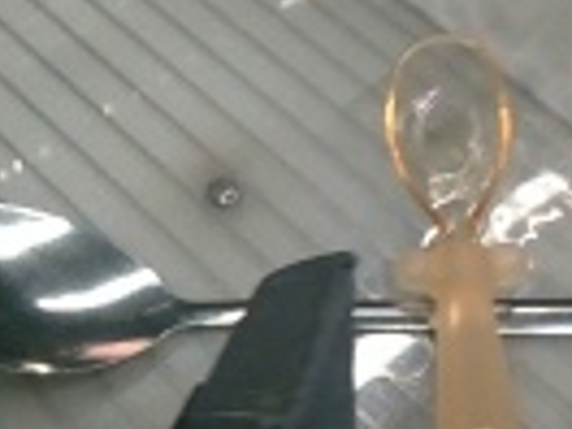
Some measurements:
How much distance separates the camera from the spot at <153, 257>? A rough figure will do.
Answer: 21cm
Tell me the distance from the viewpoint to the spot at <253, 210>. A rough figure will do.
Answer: 21cm
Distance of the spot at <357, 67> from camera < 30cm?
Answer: yes
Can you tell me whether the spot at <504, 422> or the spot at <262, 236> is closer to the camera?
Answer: the spot at <504, 422>
